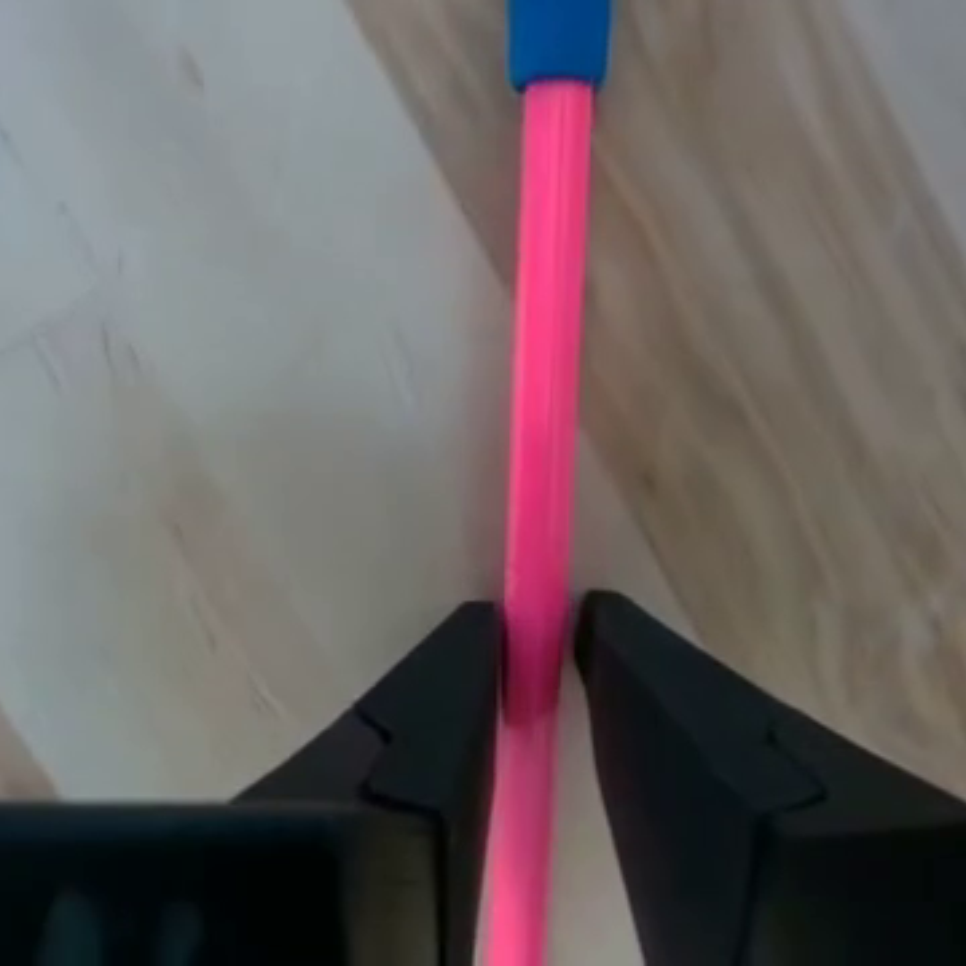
Give me the in-plane correction for aiming the gripper at the pink pen at (540, 350). (in cm) Roughly is fine. Answer in JSON. Count right and down as positive.
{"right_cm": 0, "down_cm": -4}

